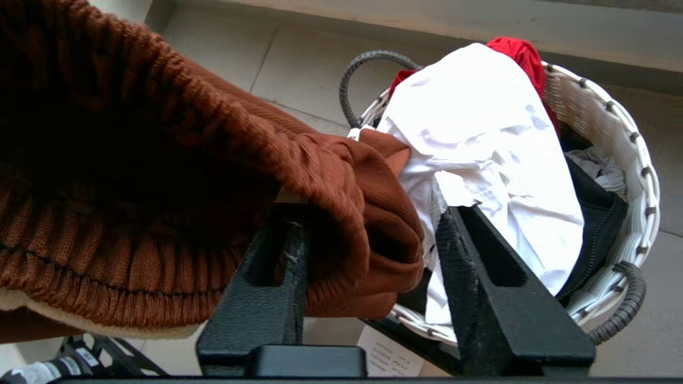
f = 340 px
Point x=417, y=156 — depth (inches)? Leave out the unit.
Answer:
16
